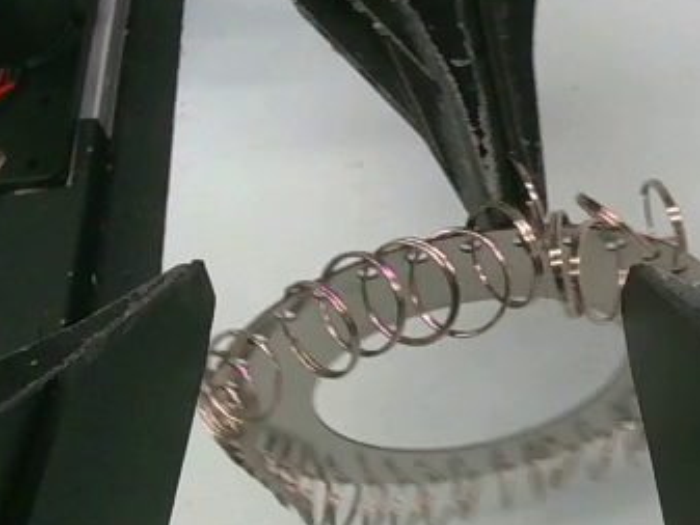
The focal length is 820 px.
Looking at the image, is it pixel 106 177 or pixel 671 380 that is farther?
pixel 106 177

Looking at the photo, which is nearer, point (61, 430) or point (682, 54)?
point (61, 430)

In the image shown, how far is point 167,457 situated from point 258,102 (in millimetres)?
327

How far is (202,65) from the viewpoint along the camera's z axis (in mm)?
453

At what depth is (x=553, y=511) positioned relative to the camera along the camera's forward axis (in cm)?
32.6

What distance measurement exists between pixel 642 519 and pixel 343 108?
244 mm

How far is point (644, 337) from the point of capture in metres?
0.135

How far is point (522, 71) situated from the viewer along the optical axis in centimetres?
15.6

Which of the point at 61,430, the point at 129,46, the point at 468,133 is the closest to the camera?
the point at 61,430

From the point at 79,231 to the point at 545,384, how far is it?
0.759ft

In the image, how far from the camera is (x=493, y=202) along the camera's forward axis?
6.66 inches

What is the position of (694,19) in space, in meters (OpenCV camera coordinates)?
(0.195, -0.137, 0.435)

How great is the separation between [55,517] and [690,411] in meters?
0.082

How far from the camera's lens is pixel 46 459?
91 millimetres

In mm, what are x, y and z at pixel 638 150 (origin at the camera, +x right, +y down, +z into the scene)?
(147, -57, 399)

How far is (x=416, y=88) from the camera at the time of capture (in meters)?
0.177

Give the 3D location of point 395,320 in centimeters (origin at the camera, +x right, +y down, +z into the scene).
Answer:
(0.9, 1.1, 16.5)

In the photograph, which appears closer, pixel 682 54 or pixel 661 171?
pixel 661 171

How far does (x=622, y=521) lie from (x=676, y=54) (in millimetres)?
250

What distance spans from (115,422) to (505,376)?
0.867ft

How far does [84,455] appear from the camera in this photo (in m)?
0.100

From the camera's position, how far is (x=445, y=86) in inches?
6.23

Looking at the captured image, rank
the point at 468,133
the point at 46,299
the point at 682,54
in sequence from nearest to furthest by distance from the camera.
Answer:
the point at 468,133 < the point at 46,299 < the point at 682,54
